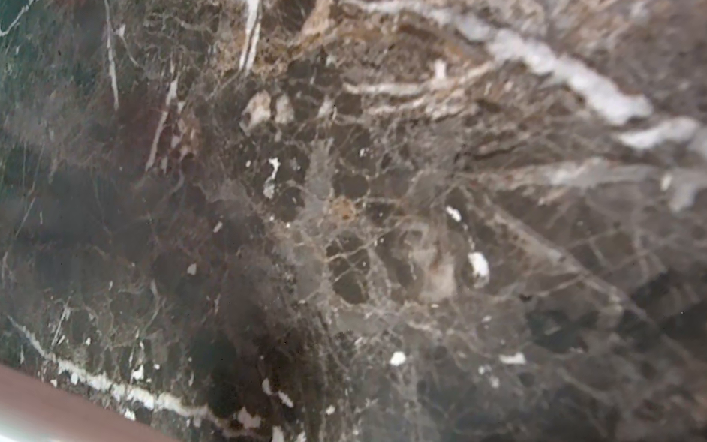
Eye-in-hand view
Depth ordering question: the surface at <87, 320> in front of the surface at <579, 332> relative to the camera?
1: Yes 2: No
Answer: 2
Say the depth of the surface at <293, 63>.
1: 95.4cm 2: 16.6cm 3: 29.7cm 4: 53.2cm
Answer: 2
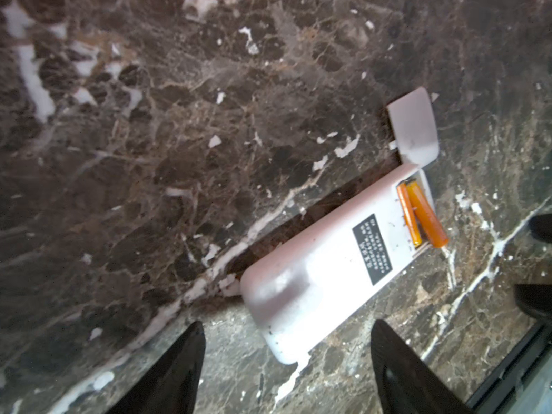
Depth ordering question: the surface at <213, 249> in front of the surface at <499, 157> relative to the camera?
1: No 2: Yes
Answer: 2
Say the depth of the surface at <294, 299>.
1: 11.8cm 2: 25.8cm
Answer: 1
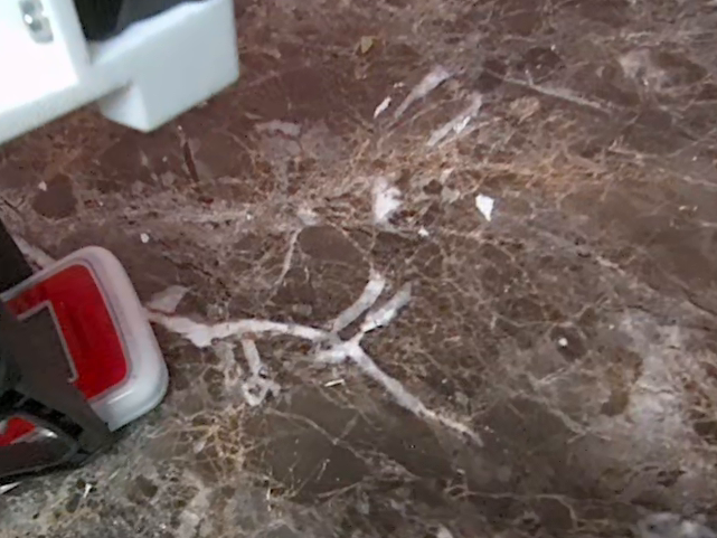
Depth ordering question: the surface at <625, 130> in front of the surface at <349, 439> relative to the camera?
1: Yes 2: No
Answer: 2
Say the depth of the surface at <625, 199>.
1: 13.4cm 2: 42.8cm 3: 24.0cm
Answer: 3
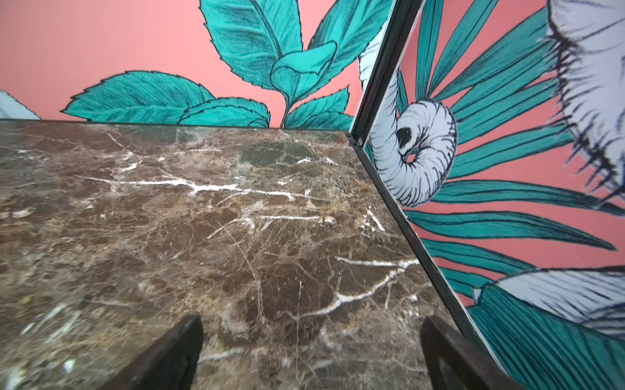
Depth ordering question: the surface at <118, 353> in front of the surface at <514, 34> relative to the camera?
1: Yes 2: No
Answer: 1
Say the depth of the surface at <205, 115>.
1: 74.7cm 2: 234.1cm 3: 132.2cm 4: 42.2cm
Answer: 4
